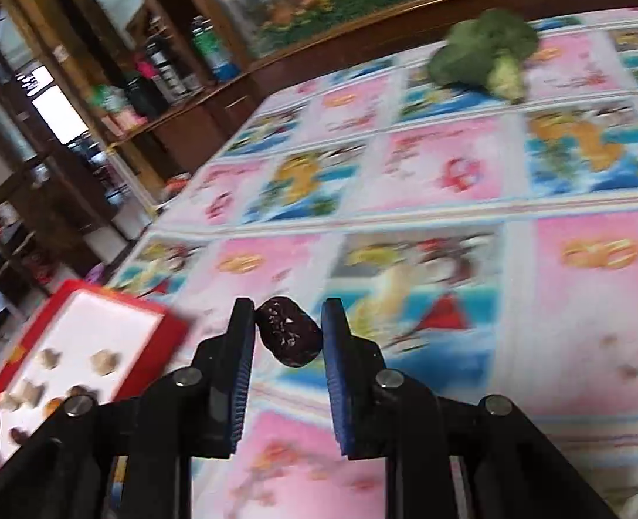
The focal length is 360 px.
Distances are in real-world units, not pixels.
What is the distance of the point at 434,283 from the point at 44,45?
8.252 ft

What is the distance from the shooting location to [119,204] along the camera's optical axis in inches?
136.14

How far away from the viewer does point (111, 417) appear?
67mm

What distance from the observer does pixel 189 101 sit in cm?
144.5

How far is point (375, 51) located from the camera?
111.3cm

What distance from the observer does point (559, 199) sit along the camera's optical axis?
0.20 meters

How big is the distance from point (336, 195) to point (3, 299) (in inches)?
151.41

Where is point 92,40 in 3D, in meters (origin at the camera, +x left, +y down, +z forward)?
(1.364, -1.311, 1.573)

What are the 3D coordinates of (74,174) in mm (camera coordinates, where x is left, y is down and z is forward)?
(2527, -827, 3048)

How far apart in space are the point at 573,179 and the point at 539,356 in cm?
13.7

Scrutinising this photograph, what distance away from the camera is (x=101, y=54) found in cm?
163.9

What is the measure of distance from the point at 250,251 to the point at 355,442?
0.28 meters

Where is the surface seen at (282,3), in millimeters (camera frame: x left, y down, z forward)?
(121, -976, 1127)

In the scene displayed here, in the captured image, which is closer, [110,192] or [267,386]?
[267,386]

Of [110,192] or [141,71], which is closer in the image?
[141,71]

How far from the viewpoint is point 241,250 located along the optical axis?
0.34 m

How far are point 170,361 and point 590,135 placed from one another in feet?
1.29

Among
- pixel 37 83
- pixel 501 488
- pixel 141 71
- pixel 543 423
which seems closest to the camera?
pixel 501 488

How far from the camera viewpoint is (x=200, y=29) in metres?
1.22

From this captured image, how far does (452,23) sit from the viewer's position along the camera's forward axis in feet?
3.04

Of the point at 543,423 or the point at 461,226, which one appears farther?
the point at 461,226

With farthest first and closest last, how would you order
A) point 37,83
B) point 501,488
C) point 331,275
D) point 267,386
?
point 37,83 > point 331,275 > point 267,386 > point 501,488

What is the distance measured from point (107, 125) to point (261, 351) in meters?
2.10
